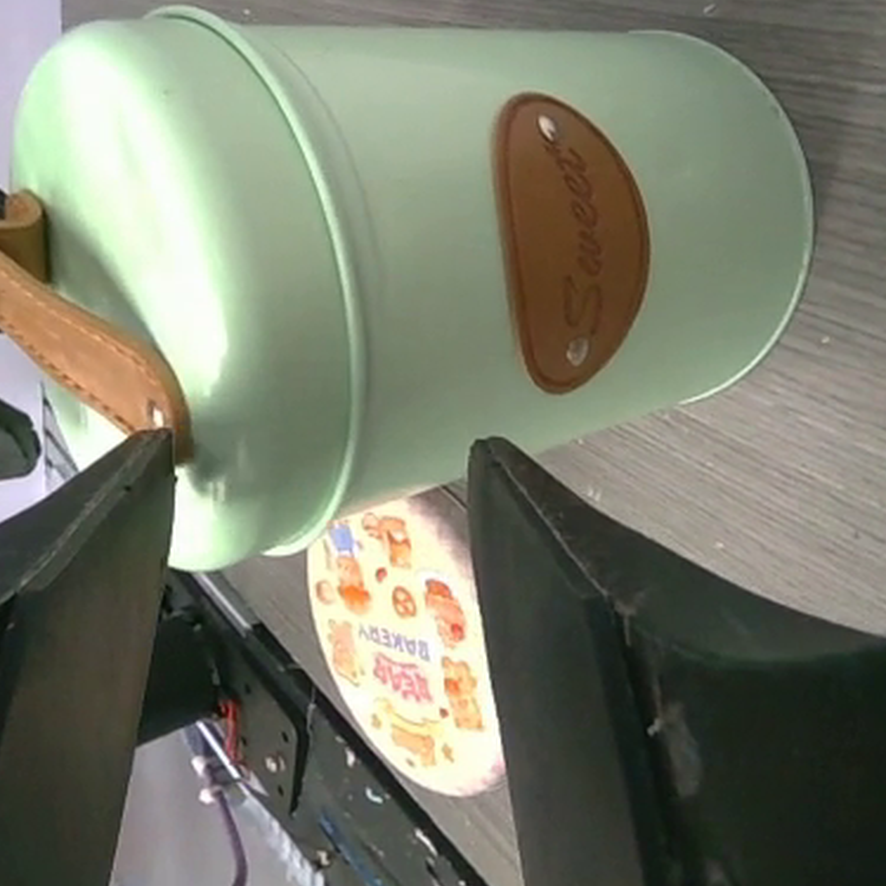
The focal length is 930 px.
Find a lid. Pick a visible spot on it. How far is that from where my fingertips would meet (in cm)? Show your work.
Where the fingertips would meet: pixel (318, 453), depth ≈ 14.9 cm
Lid: pixel (159, 154), depth ≈ 14.4 cm
Forward = object depth − fingertip depth = 14.4 − 14.9 = -0.5 cm
Right of the fingertips ≈ -2.5 cm
Down from the fingertips ≈ -4.7 cm
Straight-line distance = √(forward² + right² + down²) = √((-0.5)² + (-2.5)² + (-4.7)²) = 5.3 cm
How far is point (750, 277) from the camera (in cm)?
21.0
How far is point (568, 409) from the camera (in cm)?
18.8
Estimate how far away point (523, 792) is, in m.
0.11
